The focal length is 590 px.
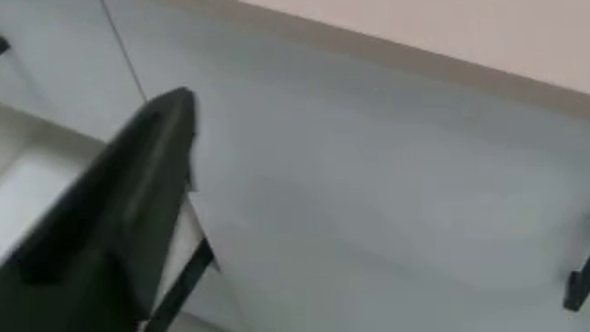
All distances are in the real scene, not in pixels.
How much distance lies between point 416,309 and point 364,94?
0.312 m

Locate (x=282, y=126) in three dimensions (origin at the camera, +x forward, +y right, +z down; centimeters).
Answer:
(42.9, -0.8, -2.9)

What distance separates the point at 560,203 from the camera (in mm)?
364

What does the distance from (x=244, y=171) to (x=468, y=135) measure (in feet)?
0.728

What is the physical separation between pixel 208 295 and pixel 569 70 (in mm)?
686

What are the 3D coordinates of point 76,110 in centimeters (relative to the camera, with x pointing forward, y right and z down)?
(56.3, -19.9, -5.3)

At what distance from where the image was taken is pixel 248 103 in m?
0.423

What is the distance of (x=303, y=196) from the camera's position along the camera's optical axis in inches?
19.69

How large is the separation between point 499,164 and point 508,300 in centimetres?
19.3

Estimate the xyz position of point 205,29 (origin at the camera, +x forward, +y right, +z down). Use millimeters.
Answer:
(373, -56, -86)

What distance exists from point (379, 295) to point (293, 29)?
0.357 metres

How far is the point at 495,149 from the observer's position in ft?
1.138

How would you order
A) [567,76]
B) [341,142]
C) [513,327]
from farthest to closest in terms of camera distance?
[513,327]
[341,142]
[567,76]

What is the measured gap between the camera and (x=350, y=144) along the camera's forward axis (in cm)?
40.8

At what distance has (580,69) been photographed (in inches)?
11.52

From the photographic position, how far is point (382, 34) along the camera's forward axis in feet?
1.005

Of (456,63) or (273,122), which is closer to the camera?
(456,63)

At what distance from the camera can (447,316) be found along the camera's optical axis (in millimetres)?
577

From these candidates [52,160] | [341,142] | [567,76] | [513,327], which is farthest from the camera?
[52,160]

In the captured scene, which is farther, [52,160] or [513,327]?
[52,160]

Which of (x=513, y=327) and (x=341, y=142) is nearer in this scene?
(x=341, y=142)

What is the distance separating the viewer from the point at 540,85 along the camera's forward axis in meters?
0.290

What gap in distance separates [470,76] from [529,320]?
0.305 m
